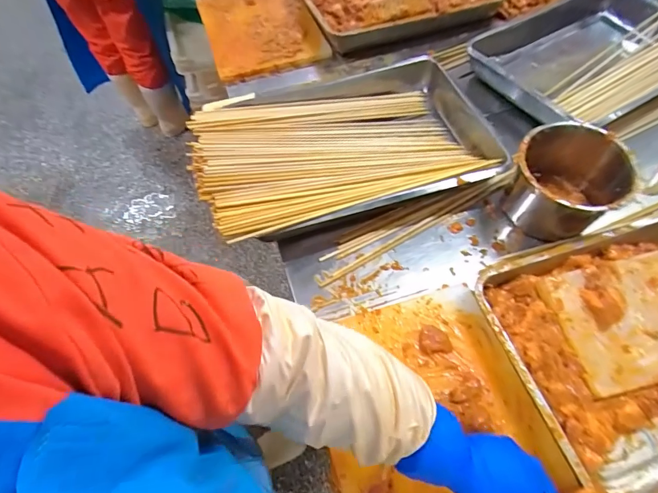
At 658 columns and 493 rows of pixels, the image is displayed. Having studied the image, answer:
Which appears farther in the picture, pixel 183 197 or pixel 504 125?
pixel 183 197

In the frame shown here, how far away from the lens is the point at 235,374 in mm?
262

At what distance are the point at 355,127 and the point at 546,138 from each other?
33.9 centimetres

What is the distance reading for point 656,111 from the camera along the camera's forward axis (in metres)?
0.812

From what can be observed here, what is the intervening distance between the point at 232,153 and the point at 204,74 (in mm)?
938

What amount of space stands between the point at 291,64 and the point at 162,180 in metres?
1.083

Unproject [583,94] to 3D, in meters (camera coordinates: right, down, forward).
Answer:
(0.539, -0.322, 0.816)

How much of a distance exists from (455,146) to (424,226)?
19.8 cm

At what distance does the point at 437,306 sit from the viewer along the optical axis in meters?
0.594

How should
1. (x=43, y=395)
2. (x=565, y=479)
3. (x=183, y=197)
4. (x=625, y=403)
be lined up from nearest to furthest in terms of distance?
(x=43, y=395)
(x=565, y=479)
(x=625, y=403)
(x=183, y=197)

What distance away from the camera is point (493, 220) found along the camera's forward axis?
70.4 cm

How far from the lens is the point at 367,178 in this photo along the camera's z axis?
0.665 m

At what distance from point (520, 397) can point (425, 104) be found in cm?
61.0

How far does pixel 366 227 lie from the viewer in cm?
68.8

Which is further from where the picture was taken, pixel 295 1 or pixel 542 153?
pixel 295 1

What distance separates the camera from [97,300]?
0.621ft

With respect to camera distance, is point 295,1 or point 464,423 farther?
point 295,1

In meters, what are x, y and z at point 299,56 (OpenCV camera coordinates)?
(-0.072, -0.465, 0.938)

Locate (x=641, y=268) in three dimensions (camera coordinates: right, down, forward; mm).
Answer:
(473, 34, 584)

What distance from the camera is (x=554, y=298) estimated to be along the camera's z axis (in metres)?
0.557

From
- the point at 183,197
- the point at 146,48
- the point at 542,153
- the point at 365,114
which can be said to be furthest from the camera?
the point at 183,197

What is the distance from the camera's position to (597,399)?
20.37 inches

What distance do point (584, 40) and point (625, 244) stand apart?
69.5 cm
